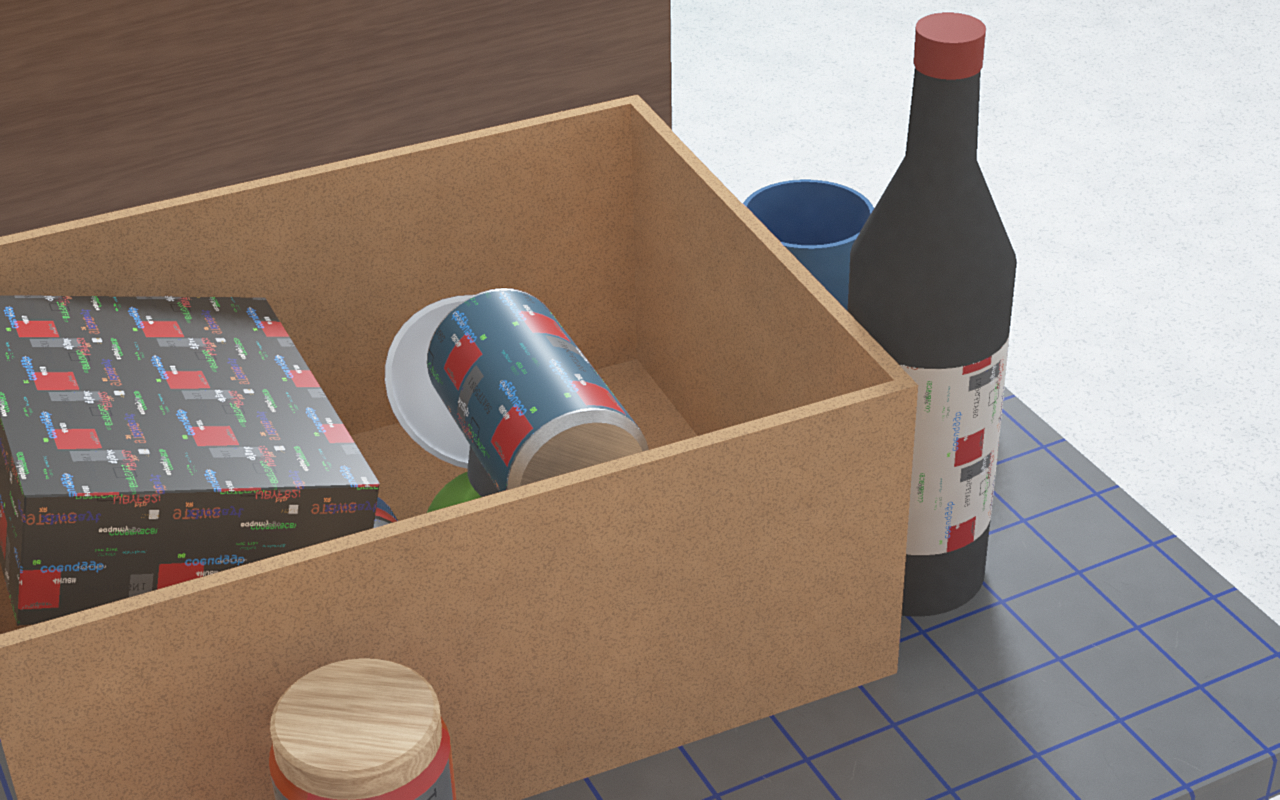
Q1. What's the distance between pixel (x=510, y=740) and the jar near (x=360, y=736)?
A1. approximately 148 millimeters

Q2. From where this photo was taken, how far away is the can near (x=525, y=391)?
A2. approximately 886 millimeters

Q3. So which is further, the jar near (x=360, y=736) or pixel (x=486, y=233)?
A3. pixel (x=486, y=233)

Q4. Which is farther out, pixel (x=4, y=222) or the bottle near (x=942, y=312)?
A4. pixel (x=4, y=222)

